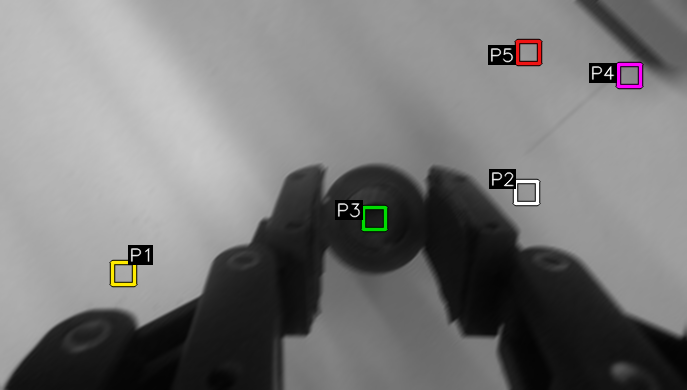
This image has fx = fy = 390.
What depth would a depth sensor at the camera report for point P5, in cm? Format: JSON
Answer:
{"answer_cm": 15.7}
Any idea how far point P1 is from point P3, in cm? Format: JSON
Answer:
{"answer_cm": 9.8}
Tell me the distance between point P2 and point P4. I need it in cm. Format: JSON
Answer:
{"answer_cm": 6.9}
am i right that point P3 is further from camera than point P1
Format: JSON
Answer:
{"answer": false}
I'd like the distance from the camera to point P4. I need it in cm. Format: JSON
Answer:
{"answer_cm": 15.6}
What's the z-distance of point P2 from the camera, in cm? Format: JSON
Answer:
{"answer_cm": 14.5}
